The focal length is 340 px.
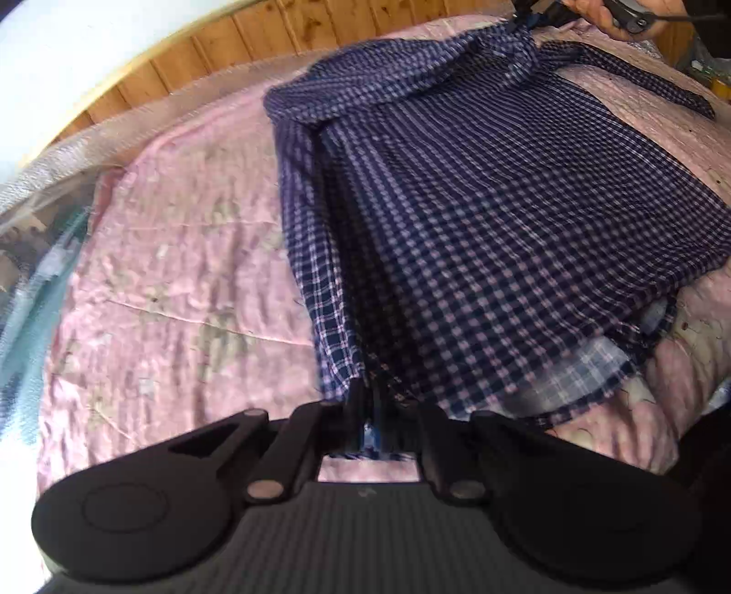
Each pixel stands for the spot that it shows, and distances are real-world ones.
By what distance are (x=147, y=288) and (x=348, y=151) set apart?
26.9 centimetres

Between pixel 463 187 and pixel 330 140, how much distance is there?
17.8 centimetres

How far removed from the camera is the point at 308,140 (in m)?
0.365

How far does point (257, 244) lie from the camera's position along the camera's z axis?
310mm

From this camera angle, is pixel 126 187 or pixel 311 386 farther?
pixel 126 187

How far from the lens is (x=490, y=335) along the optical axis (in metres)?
0.202

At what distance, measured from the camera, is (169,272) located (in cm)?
32.9

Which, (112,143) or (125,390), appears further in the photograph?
(112,143)

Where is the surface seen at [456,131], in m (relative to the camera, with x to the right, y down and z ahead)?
(0.096, -0.188, 0.324)

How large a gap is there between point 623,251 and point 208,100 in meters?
0.686

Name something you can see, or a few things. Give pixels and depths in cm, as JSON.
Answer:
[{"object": "pink teddy-bear quilt", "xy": [173, 273], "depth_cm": 32.4}]

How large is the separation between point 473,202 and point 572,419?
182mm

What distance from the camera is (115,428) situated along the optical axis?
0.786 feet

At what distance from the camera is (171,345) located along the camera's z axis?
27.2 cm

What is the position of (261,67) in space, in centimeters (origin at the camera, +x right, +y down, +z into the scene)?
(-20.4, -46.4, 52.4)

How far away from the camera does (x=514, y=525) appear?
4.6 cm

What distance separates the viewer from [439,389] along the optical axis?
19.4cm

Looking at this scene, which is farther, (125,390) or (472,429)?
(125,390)
